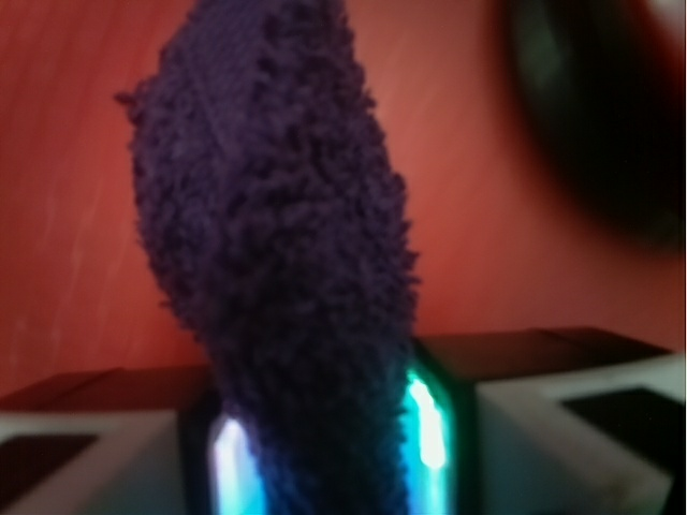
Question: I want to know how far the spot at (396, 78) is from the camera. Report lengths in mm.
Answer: 84 mm

